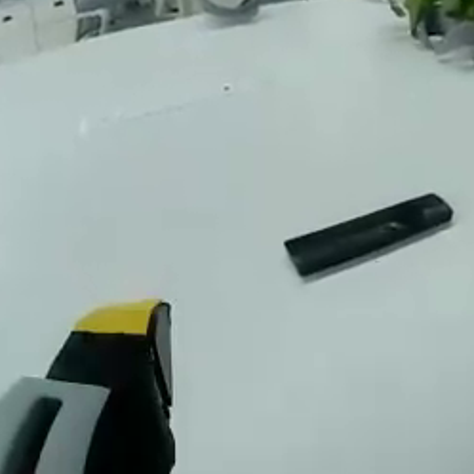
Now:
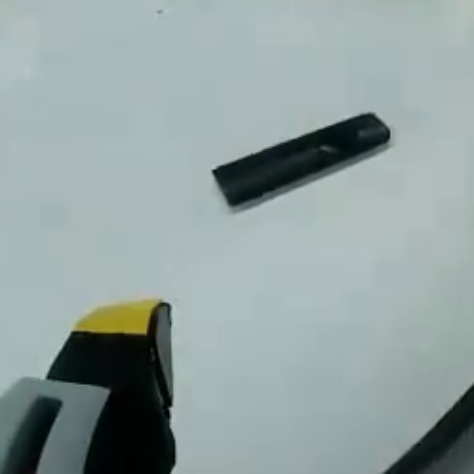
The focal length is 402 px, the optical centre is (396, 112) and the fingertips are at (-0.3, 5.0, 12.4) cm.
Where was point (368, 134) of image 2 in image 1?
[432, 213]
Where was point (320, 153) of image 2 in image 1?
[388, 229]
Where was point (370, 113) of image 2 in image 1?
[433, 194]
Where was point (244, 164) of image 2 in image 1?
[315, 238]
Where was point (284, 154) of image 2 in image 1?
[354, 230]
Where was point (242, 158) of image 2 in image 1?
[313, 233]
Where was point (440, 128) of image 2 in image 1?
out of view
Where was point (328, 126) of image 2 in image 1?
[394, 205]
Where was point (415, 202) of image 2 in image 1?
out of view
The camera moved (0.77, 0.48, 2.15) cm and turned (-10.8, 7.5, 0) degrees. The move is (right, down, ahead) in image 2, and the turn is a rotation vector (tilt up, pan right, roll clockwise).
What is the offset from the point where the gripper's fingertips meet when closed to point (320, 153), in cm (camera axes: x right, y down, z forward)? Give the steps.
Same point in image 1: (388, 229)
Lens distortion: too large to triangulate
Depth: about 31.6 cm
Right of the camera = (x - centre x) * depth / focal length = (320 - 396) * 31.6 / 402 = -6.0 cm
Down from the camera = (y - centre y) * depth / focal length = (153 - 112) * 31.6 / 402 = 3.2 cm
Offset = (right, down, depth) - fingertips = (-6.0, 3.2, 31.6) - (-0.3, 5.0, 12.4) = (-5.7, -1.8, 19.2) cm
Would the fingertips close on that exact spot? no
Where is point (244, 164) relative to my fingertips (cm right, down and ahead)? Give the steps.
Same point in image 1: (315, 238)
Lens distortion: too large to triangulate
Depth: about 29.3 cm
Right of the camera: about -11.8 cm
Down from the camera: about 4.0 cm
Offset = (right, down, depth) - fingertips = (-11.8, 4.0, 29.3) - (-0.3, 5.0, 12.4) = (-11.5, -1.0, 16.9) cm
Would the fingertips close on that exact spot? no
